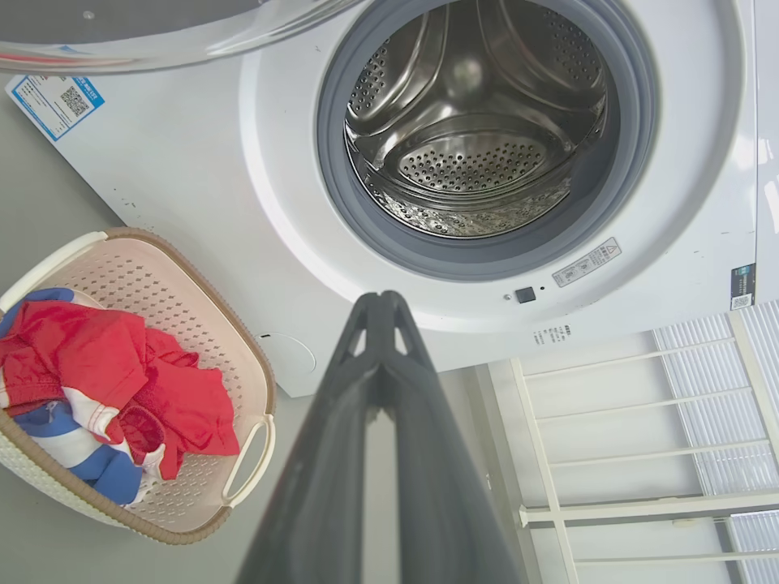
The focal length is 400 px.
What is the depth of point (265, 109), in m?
0.43
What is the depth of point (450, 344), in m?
0.58
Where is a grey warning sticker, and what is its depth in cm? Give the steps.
Location: (606, 250)
Edges: (557, 282), (618, 244)
Size in pixels = √((618 − 557)² + (282 − 244)²) = 72 px
Actual size ≈ 8.3 cm
Distance from the camera = focal length × actual size ÷ size in pixels = 400 × 8.3 ÷ 72 = 46.1 cm
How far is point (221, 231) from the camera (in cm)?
52.0
